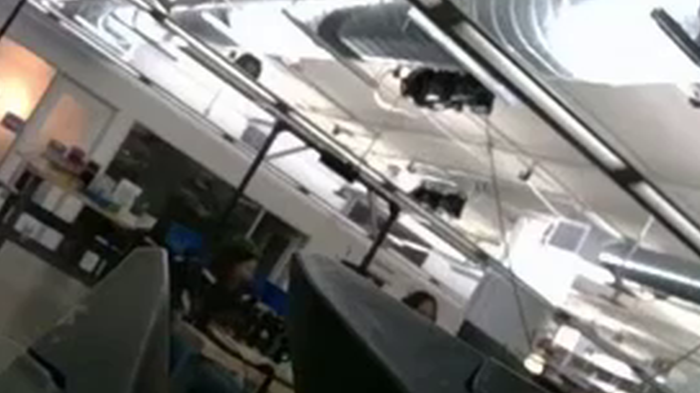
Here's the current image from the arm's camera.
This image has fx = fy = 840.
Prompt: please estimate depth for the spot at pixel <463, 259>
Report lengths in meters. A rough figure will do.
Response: About 5.15 m from the camera.

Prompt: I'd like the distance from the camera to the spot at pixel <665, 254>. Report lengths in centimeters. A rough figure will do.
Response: Somewhere near 501 cm.

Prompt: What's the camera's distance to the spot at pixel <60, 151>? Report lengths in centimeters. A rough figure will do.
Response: The spot at pixel <60, 151> sits about 428 cm away.

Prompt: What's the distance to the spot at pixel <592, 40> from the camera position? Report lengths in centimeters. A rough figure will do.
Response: 330 cm.

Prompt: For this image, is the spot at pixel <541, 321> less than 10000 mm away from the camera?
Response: yes

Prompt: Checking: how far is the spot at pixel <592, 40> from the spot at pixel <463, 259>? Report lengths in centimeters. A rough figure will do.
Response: approx 209 cm

